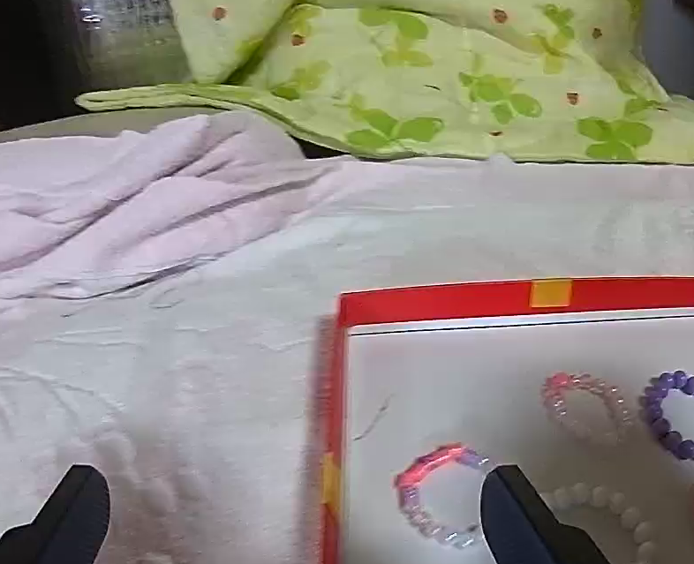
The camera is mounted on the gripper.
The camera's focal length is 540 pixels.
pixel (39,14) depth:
0.737 meters
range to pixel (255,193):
0.451 meters
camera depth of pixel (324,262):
0.409 meters
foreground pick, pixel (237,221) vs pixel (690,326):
pixel (690,326)
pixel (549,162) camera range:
0.544 meters
